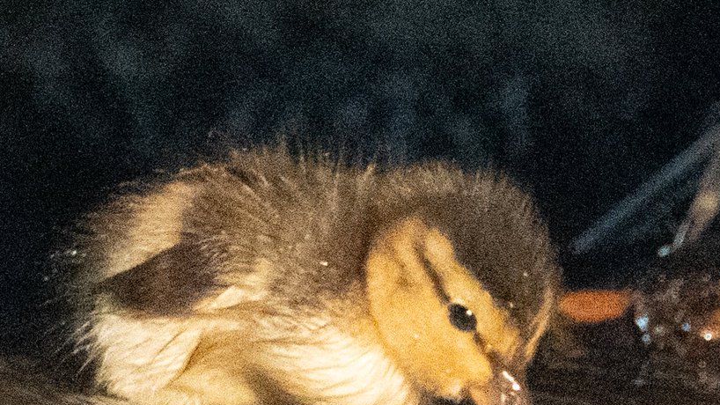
**Question:** Compute the depth of the duckling in camera coordinates. (in mm)
**Answer:** 260 mm

